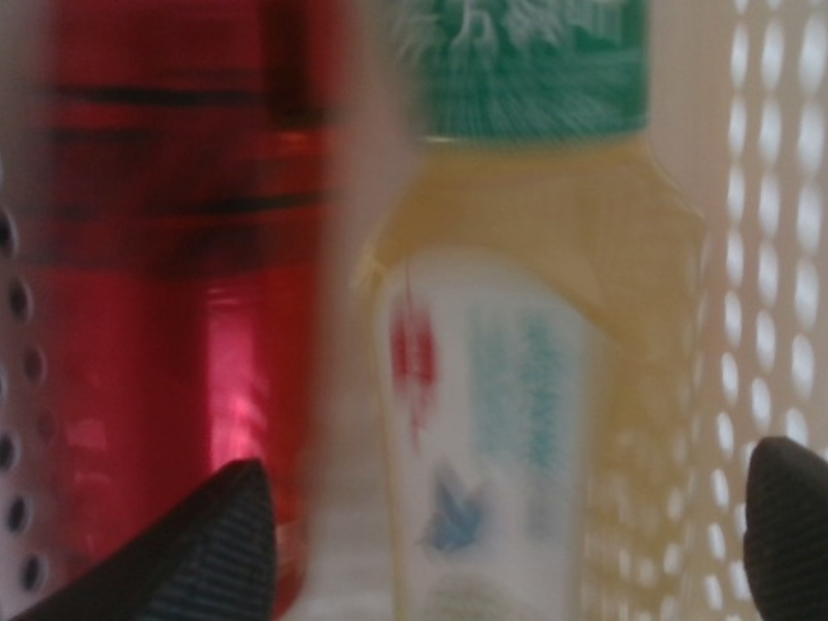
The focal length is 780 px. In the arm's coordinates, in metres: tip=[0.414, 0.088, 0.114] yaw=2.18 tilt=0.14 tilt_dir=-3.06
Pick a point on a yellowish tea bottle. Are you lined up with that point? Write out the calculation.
Yellowish tea bottle: at (525, 311)
Spot straight below the gripper: (486, 370)
Offset right in the image ~ 0.010 m
Offset up in the image ~ 0.014 m
Image right, in the arm's axes = (cos(yaw), sin(yaw)) = (cos(2.18), sin(2.18)) = (-0.572, 0.820)
Image up, in the arm's axes = (-sin(yaw), cos(yaw)) = (-0.820, -0.572)
Move = offset right * image right + offset up * image up = 0.010 * (-0.572, 0.820) + 0.014 * (-0.820, -0.572) = (-0.017, 0.000) m
New position = tip + move = (0.414, 0.088) + (-0.017, 0.000) = (0.397, 0.088) m
Distance to move = sqrt((-0.017)**2 + 0.000**2) = 0.017 m
Lined up (within 0.02 m)? 0.017 < 0.02, so yes
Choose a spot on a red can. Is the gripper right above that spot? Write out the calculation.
Red can: at (180, 259)
Spot straight below the gripper: (486, 370)
Offset right in the image ~ -0.071 m
Offset up in the image ~ 0.029 m
Image right, in the arm's axes = (cos(yaw), sin(yaw)) = (cos(2.18), sin(2.18)) = (-0.572, 0.820)
Image up, in the arm's axes = (-sin(yaw), cos(yaw)) = (-0.820, -0.572)
Move = offset right * image right + offset up * image up = -0.071 * (-0.572, 0.820) + 0.029 * (-0.820, -0.572) = (0.017, -0.075) m
New position = tip + move = (0.414, 0.088) + (0.017, -0.075) = (0.431, 0.013) m
Distance to move = sqrt(0.017**2 + (-0.075)**2) = 0.077 m
Lined up (within 0.02 m)? 0.077 >= 0.02, so no
